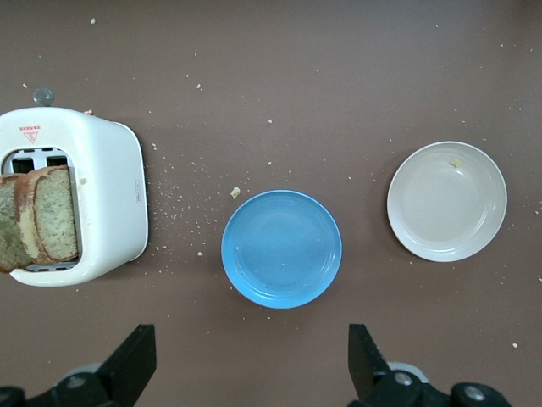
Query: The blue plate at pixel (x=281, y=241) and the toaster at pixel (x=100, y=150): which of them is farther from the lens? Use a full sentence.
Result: Given the blue plate at pixel (x=281, y=241) and the toaster at pixel (x=100, y=150), the farther one from the lens is the blue plate.
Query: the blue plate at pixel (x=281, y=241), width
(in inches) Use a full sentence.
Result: Width-wise, the blue plate at pixel (x=281, y=241) comes in at 7.8 inches.
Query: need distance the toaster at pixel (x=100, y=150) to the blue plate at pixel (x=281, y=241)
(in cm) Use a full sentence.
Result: The distance of the toaster at pixel (x=100, y=150) from the blue plate at pixel (x=281, y=241) is about 30.2 centimeters.
